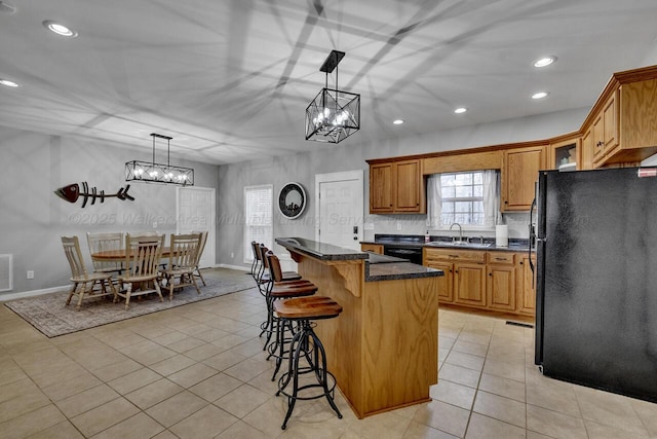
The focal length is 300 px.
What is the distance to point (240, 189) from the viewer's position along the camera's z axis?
7457 millimetres

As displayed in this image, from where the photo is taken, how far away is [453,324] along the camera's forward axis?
144 inches

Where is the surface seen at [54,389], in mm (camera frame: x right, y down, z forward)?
(-2036, 1261, 2266)

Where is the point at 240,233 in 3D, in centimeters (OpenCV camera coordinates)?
(-216, 35, 750)

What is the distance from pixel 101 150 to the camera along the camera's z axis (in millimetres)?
5730

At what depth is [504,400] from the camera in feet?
6.98

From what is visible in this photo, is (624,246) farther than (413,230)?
No

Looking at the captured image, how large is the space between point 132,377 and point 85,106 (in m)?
3.35

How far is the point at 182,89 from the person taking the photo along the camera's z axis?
3.33m

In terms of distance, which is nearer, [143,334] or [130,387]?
[130,387]

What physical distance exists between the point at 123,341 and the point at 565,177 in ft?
14.2

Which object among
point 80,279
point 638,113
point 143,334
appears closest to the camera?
point 638,113

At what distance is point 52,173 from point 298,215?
13.9 ft

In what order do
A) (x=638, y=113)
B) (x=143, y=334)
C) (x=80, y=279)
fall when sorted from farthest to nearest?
1. (x=80, y=279)
2. (x=143, y=334)
3. (x=638, y=113)

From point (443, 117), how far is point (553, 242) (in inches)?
92.6

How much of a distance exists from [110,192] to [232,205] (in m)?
2.53

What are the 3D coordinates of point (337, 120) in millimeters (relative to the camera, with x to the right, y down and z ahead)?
(69, -783, 2418)

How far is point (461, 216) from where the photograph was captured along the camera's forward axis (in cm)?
462

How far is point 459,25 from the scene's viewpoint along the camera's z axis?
2180mm

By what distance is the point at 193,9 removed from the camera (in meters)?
2.04

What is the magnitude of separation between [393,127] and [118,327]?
4470 millimetres

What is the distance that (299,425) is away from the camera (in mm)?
1865
